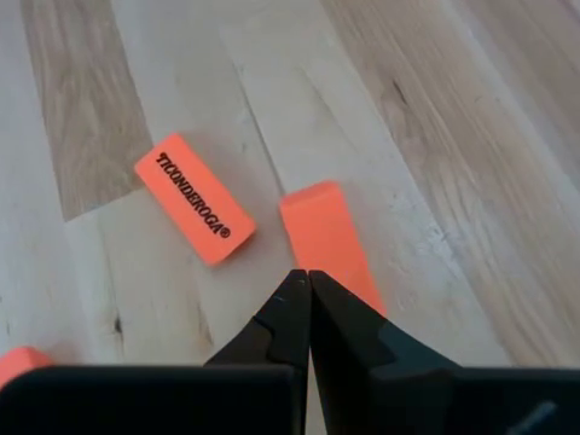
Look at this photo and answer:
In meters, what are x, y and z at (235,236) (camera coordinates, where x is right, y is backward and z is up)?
(-0.019, -0.134, -0.006)

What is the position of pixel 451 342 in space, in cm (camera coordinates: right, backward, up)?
(5.0, -12.5, -3.9)

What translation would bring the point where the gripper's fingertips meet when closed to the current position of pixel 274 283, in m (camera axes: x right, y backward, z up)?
(-0.011, -0.029, -0.004)

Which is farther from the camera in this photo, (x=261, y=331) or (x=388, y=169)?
(x=388, y=169)

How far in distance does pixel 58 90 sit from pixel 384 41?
0.146m

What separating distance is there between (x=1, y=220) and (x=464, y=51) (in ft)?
0.656

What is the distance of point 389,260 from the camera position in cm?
13.4

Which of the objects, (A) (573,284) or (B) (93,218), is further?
(B) (93,218)

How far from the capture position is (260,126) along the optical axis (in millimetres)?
155

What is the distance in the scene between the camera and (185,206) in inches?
5.48

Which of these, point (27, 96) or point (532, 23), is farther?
point (27, 96)

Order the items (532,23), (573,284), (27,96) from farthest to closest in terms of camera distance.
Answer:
(27,96) > (532,23) > (573,284)

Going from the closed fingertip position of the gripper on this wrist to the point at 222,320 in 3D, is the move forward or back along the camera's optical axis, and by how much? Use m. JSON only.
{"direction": "forward", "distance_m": 0.028}

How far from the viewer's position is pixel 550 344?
0.120 metres

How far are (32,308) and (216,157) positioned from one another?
0.095 m

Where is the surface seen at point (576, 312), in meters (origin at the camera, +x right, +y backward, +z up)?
(0.086, -0.121, -0.029)

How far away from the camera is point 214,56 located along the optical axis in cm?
16.7

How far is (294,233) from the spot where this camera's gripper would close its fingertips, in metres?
0.026

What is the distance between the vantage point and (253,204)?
147 millimetres

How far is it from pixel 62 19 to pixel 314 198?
16.0 centimetres

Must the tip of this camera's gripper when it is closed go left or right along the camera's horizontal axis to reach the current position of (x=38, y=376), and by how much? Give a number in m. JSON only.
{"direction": "left", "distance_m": 0.028}

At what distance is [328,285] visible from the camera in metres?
0.094

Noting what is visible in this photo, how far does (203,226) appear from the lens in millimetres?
136

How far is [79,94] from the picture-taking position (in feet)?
0.571

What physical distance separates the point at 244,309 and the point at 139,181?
0.224ft

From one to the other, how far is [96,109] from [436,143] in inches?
5.59

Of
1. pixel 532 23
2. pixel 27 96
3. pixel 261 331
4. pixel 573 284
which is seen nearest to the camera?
pixel 261 331
